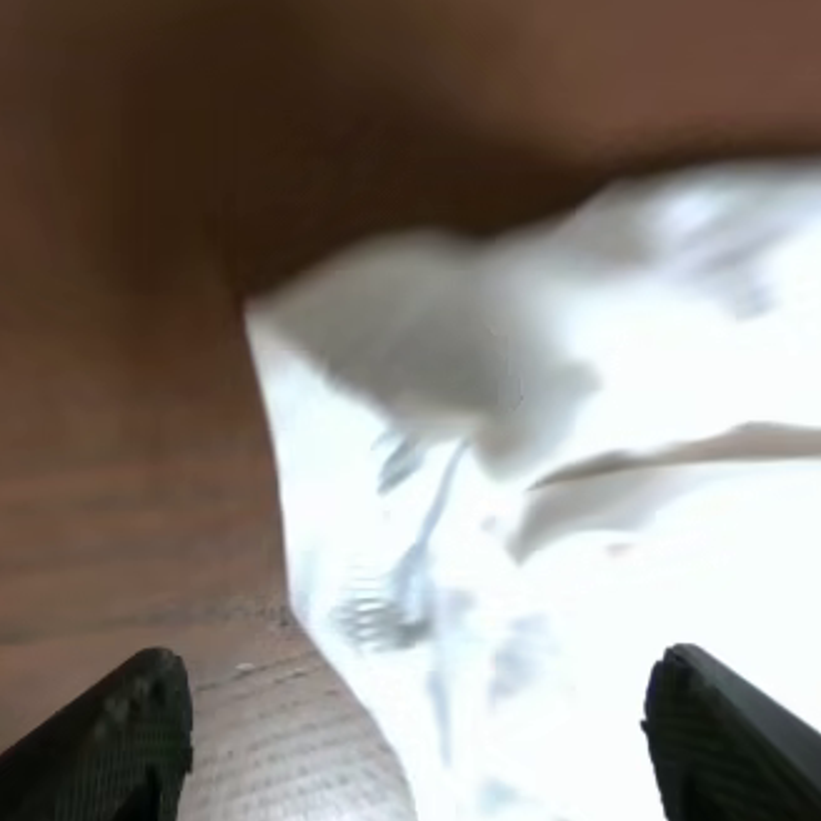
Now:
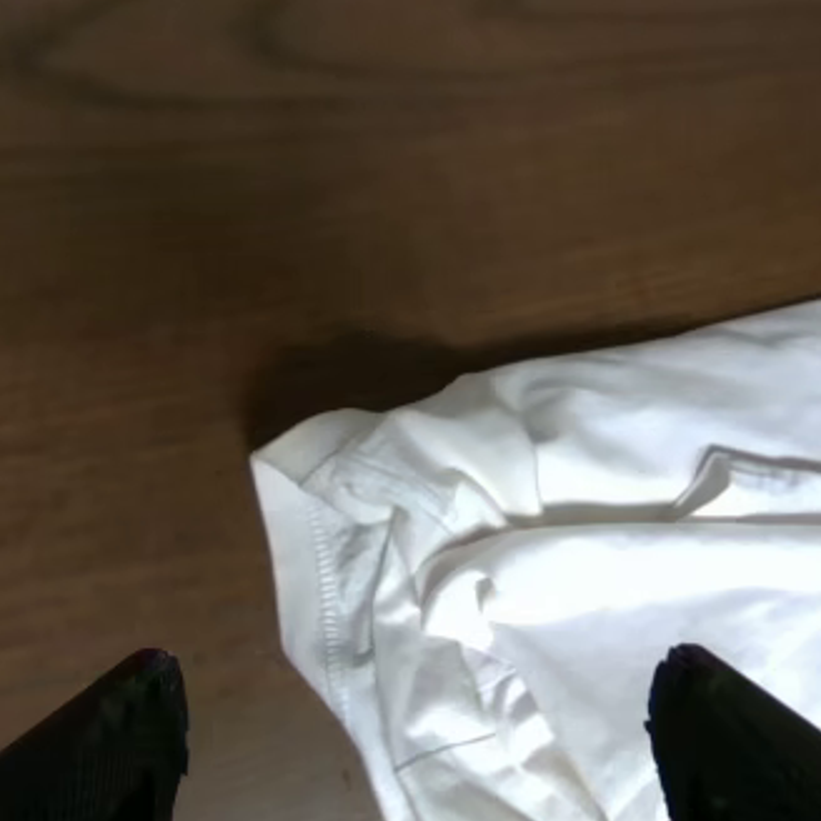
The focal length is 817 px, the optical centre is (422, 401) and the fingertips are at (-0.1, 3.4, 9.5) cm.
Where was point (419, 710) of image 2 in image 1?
[492, 709]
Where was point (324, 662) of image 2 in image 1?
[353, 637]
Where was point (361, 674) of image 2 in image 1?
[411, 659]
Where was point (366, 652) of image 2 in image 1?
[418, 623]
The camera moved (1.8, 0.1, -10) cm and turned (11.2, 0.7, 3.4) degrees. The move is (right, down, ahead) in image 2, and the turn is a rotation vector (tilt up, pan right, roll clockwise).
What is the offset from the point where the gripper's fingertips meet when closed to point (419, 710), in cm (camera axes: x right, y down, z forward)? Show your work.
In image 1: (492, 709)
Lens distortion: small
With the camera's turn undone = (492, 709) rotated by (-11.2, -0.7, -3.4) degrees = (513, 903)
Parallax in y = 903 − 710 = 193 px
Pixels from centre = 903 − 401 = 502 px
Depth = (focal length × move down − pixels from centre × move ahead) / parallax = (817 × 0.1 − 502 × (-10)) / 193 = (81.7 − (-5020)) / 193 = 5101.7 / 193 = 26.4 cm
Right of the camera = (x − centre x) × depth / focal length = (419 − 422) × 26.4 / 817 = -0.1 cm
Down from the camera = (y − centre y) × depth / focal length = (710 − 401) × 26.4 / 817 = 10.0 cm
Offset = (right, down, depth) − fingertips = (-0.1, 10.0, 26.4) − (-0.1, 3.4, 9.5) = (0.0, 6.6, 16.9) cm
If I closed now, would that point be between the fingertips? no
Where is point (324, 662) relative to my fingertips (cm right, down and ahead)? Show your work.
In image 1: (353, 637)
Lens distortion: small
With the camera's turn undone = (353, 637) rotated by (-11.2, -0.7, -3.4) degrees = (357, 828)
Parallax in y = 828 − 662 = 166 px
Pixels from centre = 828 − 401 = 427 px
Depth = (focal length × move down − pixels from centre × move ahead) / parallax = (817 × 0.1 − 427 × (-10)) / 166 = (81.7 − (-4270)) / 166 = 4351.7 / 166 = 26.2 cm
Right of the camera = (x − centre x) × depth / focal length = (324 − 422) × 26.2 / 817 = -3.1 cm
Down from the camera = (y − centre y) × depth / focal length = (662 − 401) × 26.2 / 817 = 8.4 cm
Offset = (right, down, depth) − fingertips = (-3.1, 8.4, 26.2) − (-0.1, 3.4, 9.5) = (-3.0, 5.0, 16.7) cm
If I closed now, would that point be between the fingertips? no
